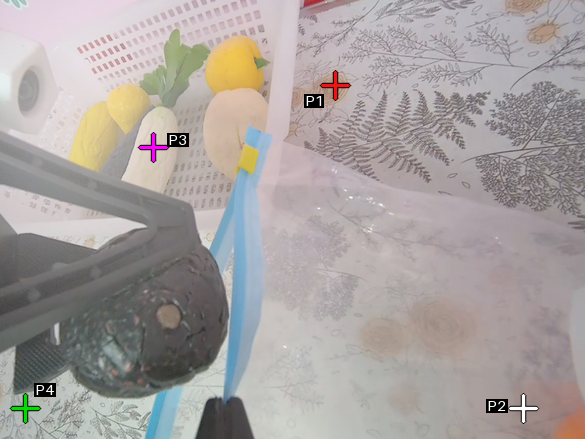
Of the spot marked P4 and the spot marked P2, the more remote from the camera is the spot marked P4.
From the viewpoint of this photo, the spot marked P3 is 0.352 m away.
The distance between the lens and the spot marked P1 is 0.372 m.
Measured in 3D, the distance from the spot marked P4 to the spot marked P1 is 0.483 m.
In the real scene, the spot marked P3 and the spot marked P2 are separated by 0.369 m, point to point.
